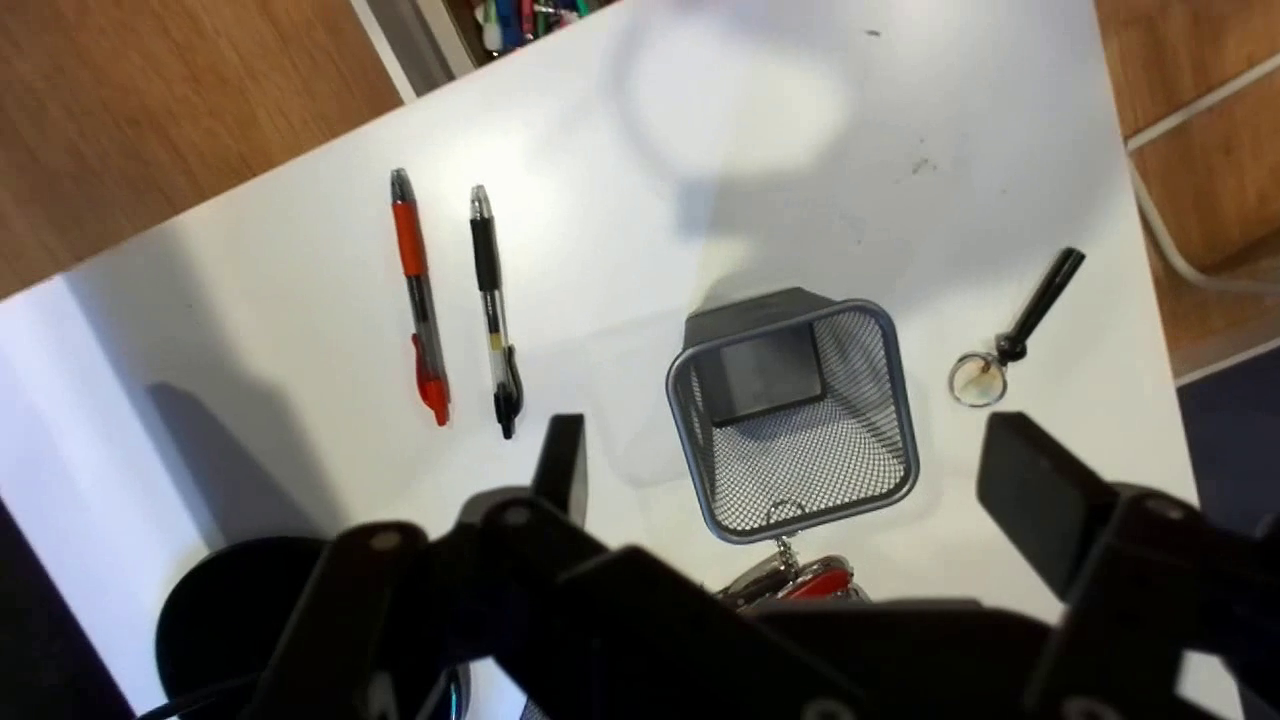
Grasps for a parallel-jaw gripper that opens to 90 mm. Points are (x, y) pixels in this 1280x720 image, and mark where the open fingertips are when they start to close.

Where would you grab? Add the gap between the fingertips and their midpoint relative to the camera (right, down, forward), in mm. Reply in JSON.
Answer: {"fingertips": [[390, 306], [448, 303]], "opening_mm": 32, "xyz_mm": [-125, -33, 405]}

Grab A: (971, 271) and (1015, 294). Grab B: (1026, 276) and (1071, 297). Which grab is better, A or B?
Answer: B

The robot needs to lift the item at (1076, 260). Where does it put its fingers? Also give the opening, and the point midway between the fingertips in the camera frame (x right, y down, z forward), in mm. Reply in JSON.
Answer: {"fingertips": [[979, 309], [1053, 343]], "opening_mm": 50, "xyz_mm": [210, -22, 416]}

